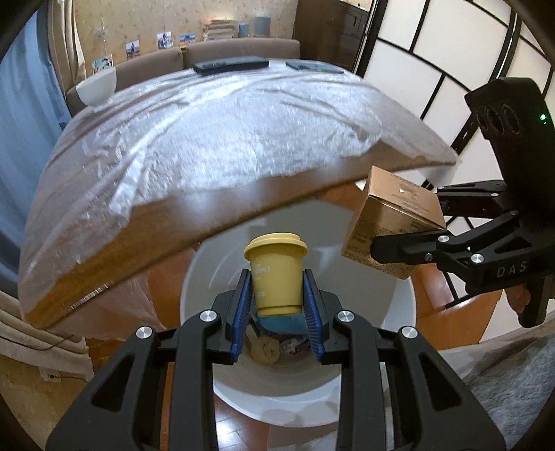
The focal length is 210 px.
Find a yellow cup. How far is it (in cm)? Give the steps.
Position in the image: (274, 256)
Endpoints: (275, 233), (275, 315)
Size in pixels = 315 - 233 = 82 px
Physical size ~ 4.5 cm
Depth = focal length * physical size / size in pixels = 210 * 4.5 / 82 = 11.5 cm
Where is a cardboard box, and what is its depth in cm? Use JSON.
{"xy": [395, 205], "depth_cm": 12.2}
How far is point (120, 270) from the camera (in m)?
0.122
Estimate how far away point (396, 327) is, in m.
0.236
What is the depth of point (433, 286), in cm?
102.5
